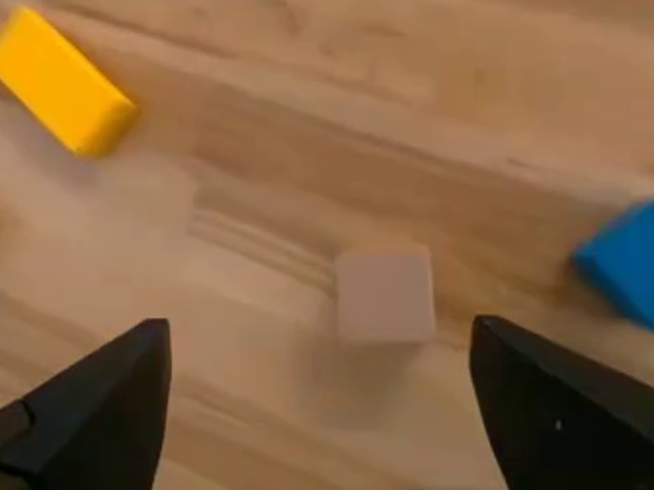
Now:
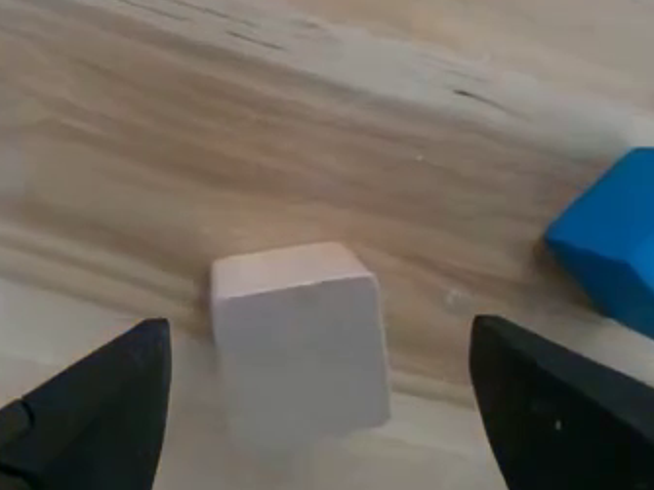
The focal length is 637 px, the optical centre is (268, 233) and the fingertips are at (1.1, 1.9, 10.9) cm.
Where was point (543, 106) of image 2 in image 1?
[569, 171]
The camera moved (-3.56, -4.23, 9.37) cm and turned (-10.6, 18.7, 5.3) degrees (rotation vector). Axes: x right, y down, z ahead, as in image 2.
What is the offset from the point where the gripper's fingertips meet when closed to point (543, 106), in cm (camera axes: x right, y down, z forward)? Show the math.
In image 1: (569, 171)
Lens distortion: small
With the camera's turn undone = (569, 171) rotated by (10.6, -18.7, -5.3) degrees = (336, 42)
Disparity in x = 336 - 543 = -207 px
Pixels from centre = 336 - 268 = 68 px
Depth = (focal length × move right - pixels from centre × move ahead) / disparity = (637 × (-3.56) - 68 × 9.37) / (-207) = (-2267.72 - 637.16) / (-207) = -2904.88 / (-207) = 14.0 cm
Right of the camera = (x - centre x) × depth / focal length = (543 - 268) × 14.0 / 637 = 6.0 cm
Down from the camera = (y - centre y) × depth / focal length = (106 - 233) × 14.0 / 637 = -2.8 cm
From the fingertips = (right, down, depth) - fingertips = (6.0, -2.8, 14.0) - (1.1, 1.9, 10.9) = (4.9, -4.7, 3.1) cm
Between the fingers? no
